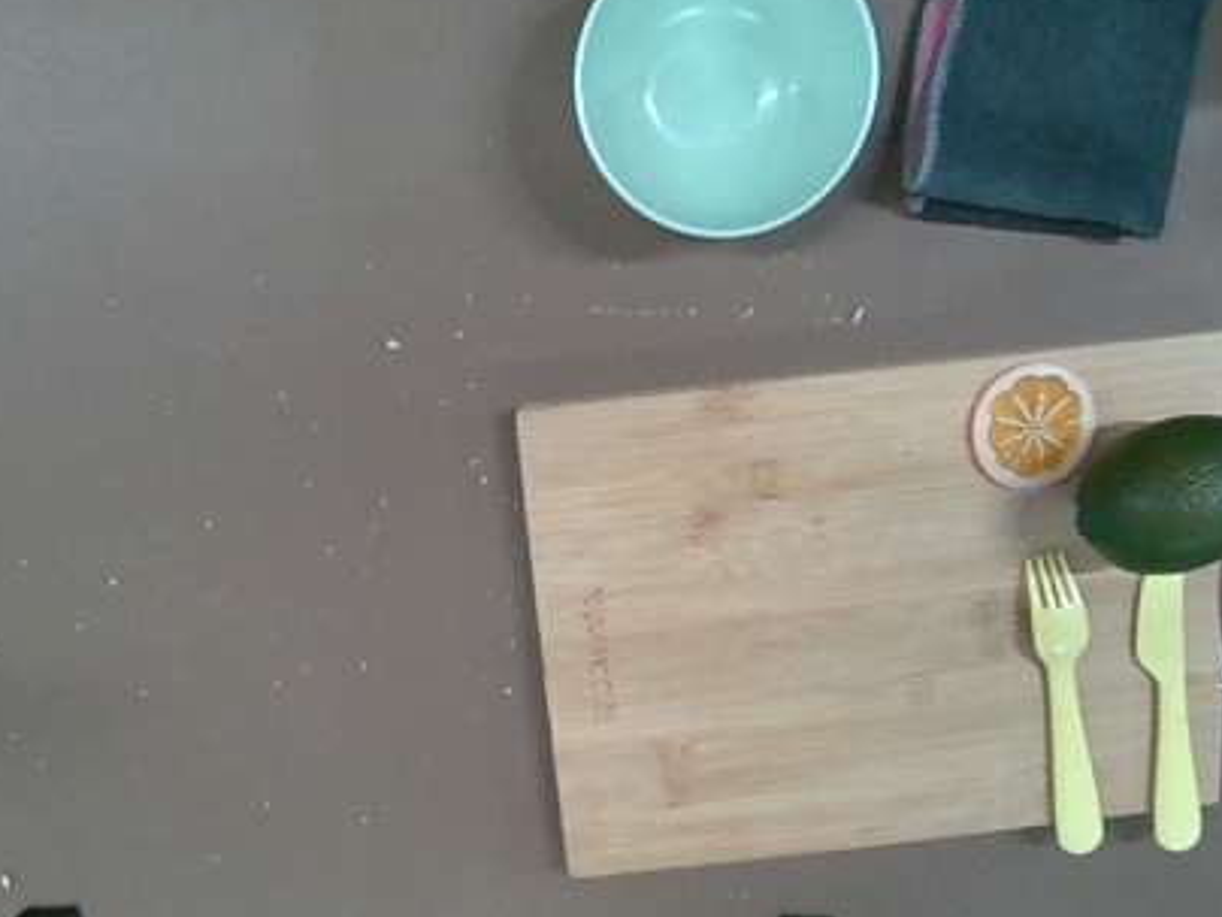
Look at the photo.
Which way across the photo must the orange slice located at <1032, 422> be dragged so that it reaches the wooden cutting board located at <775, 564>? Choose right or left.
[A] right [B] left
B
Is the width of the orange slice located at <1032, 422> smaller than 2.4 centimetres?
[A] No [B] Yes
A
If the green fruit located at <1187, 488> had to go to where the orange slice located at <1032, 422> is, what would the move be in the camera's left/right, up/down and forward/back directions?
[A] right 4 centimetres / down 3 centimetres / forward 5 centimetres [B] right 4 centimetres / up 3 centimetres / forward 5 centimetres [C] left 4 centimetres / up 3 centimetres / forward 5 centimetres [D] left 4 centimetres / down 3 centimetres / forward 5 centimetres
C
